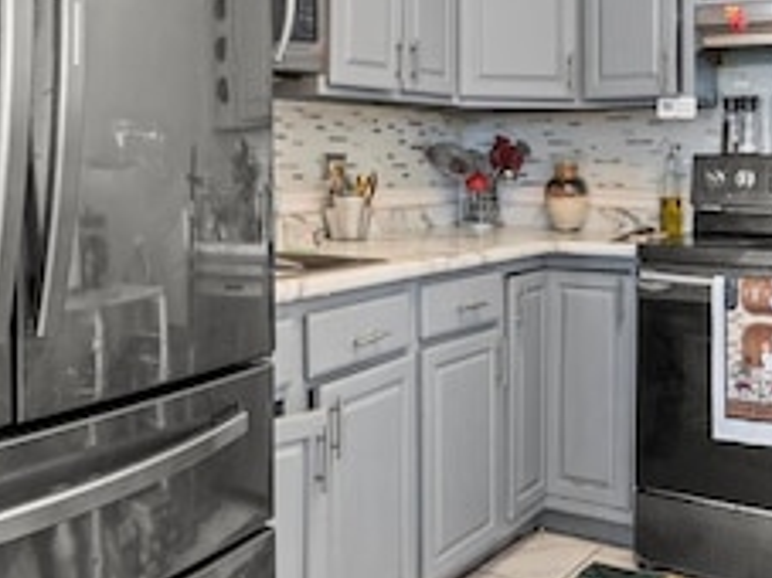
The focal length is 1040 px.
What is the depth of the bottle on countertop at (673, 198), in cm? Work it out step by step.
Edge pixels: (676, 144), (672, 241)
Physical size: about 33.4 cm
Apparent size = sqrt((676 - 672)^2 + (241 - 144)^2) = 97 px
Depth = focal length * physical size / apparent size = 1040 * 33.4 / 97 = 358.1 cm
